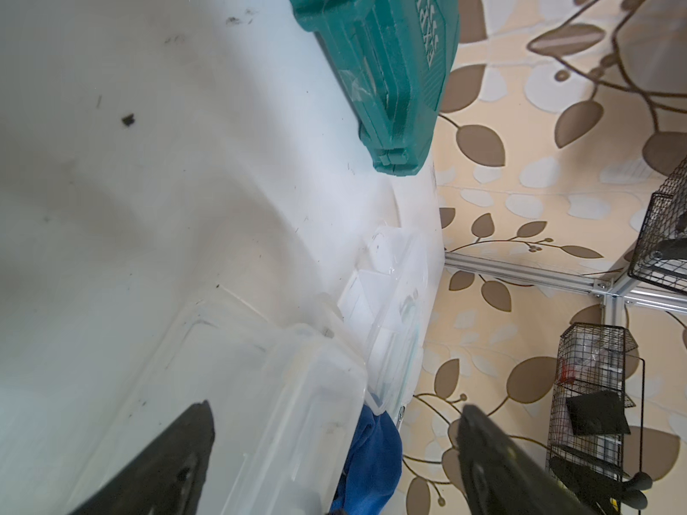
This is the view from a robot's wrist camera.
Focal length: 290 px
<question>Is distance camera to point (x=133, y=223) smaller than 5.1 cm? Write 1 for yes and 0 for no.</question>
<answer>0</answer>
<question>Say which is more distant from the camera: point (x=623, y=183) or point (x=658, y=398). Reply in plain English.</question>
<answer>Point (x=658, y=398) is deeper.</answer>
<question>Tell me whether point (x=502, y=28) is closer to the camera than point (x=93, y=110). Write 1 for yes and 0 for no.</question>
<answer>0</answer>
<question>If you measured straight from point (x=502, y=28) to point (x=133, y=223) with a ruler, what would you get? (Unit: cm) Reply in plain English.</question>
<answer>roughly 46.9 cm</answer>
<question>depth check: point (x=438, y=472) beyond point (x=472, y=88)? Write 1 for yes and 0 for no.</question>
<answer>1</answer>
